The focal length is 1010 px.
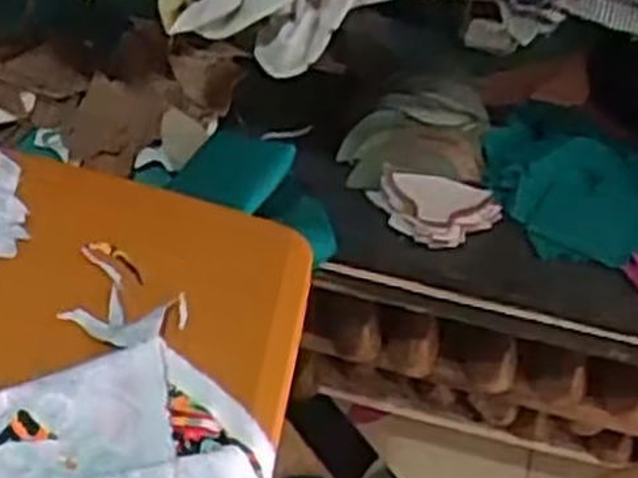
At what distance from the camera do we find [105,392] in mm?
657

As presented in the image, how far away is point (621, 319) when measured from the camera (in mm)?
921

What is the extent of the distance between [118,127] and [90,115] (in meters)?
0.039

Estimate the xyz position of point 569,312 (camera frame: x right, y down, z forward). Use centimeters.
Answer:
(21.7, 6.5, 92.7)

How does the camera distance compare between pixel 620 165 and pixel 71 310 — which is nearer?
pixel 71 310

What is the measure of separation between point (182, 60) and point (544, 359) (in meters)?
0.478

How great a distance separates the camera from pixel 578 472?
4.917ft

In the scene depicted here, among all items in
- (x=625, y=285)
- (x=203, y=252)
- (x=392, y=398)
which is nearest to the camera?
(x=203, y=252)

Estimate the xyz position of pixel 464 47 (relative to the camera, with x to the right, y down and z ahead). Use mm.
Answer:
(159, -213, 1148)

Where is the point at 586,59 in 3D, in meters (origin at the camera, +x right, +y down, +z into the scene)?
(0.291, -0.199, 1.160)

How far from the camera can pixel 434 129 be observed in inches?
38.17

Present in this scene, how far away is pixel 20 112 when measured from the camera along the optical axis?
38.56 inches

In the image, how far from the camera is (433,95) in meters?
0.978

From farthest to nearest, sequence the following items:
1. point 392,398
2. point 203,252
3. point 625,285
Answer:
point 392,398 → point 625,285 → point 203,252

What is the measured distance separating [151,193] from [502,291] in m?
0.340

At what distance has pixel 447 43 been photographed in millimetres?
1143

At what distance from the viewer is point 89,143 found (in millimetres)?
981

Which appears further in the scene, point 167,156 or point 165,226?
point 167,156

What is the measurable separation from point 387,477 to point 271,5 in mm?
860

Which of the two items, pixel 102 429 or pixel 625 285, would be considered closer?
pixel 102 429

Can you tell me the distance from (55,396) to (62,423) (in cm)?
1.9

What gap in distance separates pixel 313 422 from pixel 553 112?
1.980 ft

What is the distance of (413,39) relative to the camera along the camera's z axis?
3.705 feet
